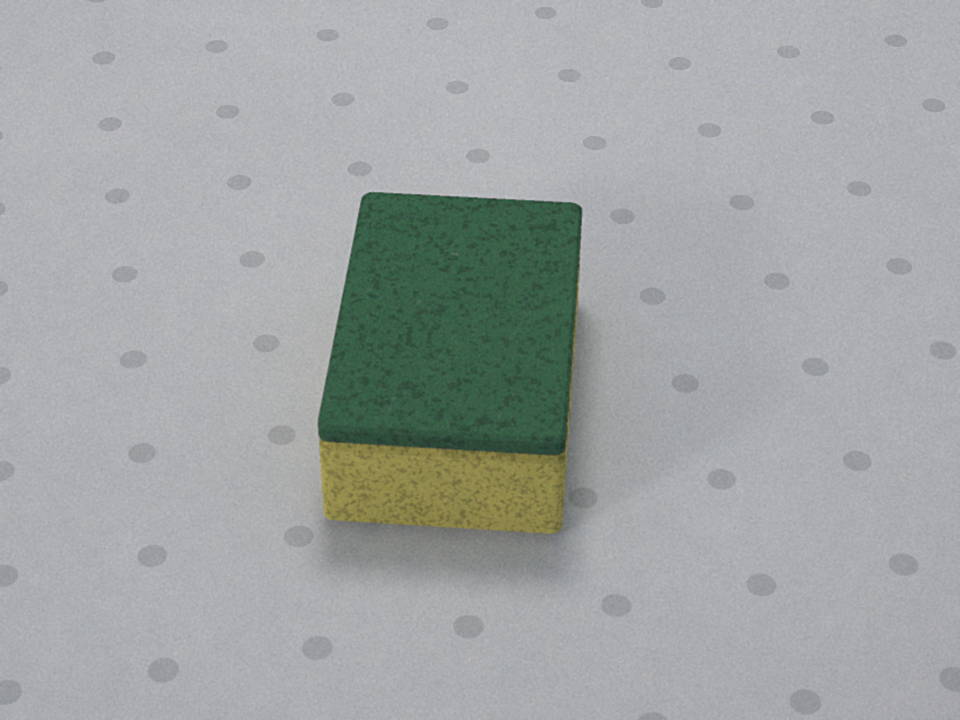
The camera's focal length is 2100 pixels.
[INFO] farther from camera (the surface at (473, 159) vs the surface at (507, 307)): The surface at (473, 159)
[INFO] farther from camera (the sponge near (453, 364) vs the surface at (140, 107)): The surface at (140, 107)
[INFO] range to the surface at (268, 610): 50 cm
[INFO] the surface at (501, 218) z-depth: 56 cm
[INFO] the surface at (513, 488) distance from lens: 51 cm
[INFO] the surface at (459, 343) distance from viewpoint: 52 cm
